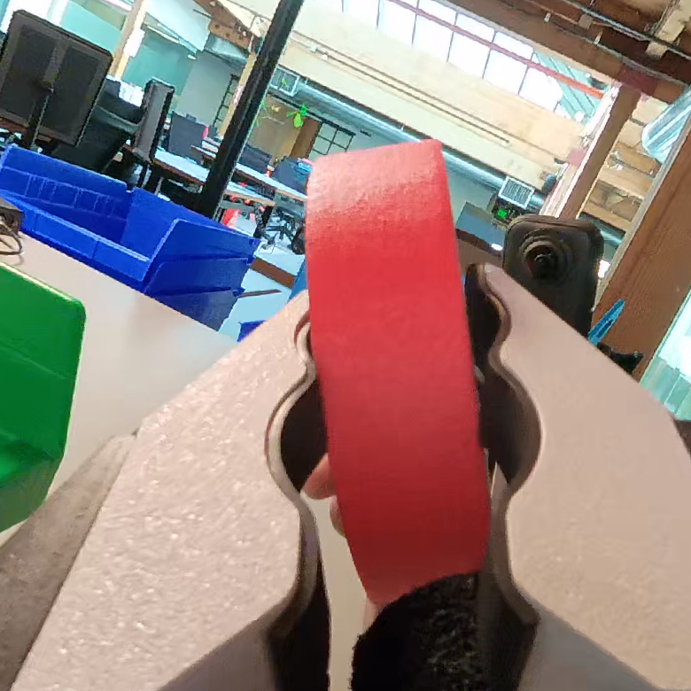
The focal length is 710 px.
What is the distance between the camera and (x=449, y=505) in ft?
0.364

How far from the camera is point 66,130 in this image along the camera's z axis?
2.170 m

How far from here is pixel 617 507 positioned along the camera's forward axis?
0.078m

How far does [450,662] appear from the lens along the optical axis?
0.096 m

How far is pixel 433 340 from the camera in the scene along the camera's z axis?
107 mm

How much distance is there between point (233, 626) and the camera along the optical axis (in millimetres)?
70

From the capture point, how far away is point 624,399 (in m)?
0.094
